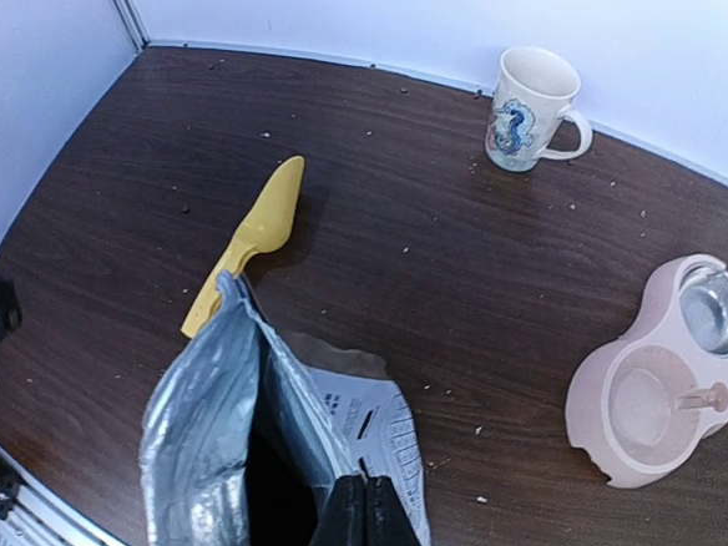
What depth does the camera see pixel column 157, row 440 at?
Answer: About 8.7 cm
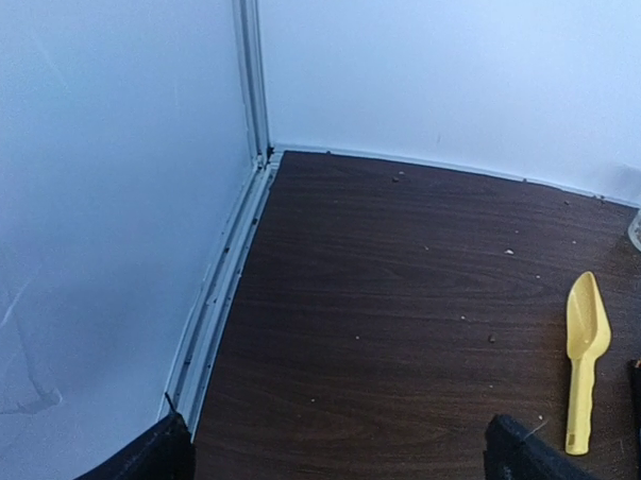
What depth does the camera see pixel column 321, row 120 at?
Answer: About 59.2 cm
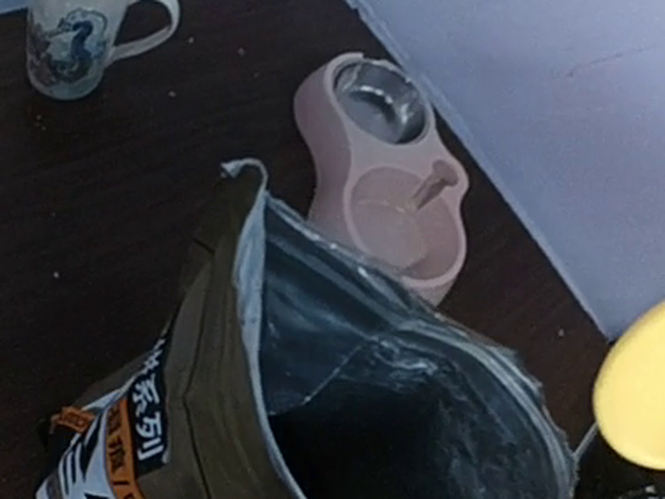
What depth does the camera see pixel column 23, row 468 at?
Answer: About 35.3 cm
